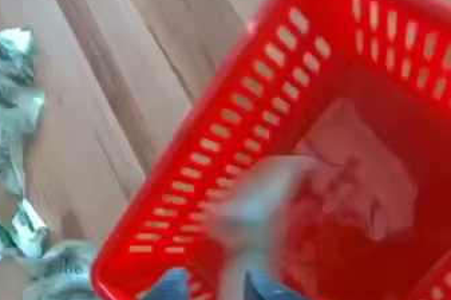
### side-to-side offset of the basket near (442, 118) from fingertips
3.5 in right

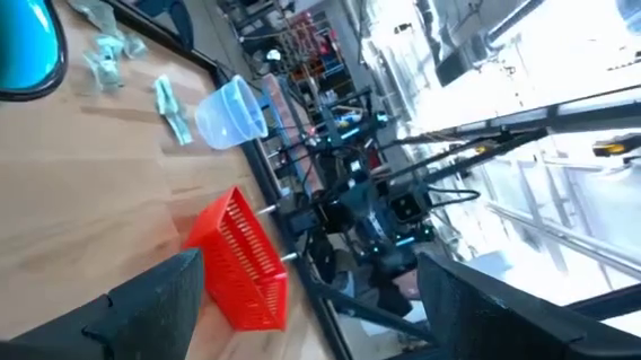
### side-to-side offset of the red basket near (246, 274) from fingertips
1.9 in left

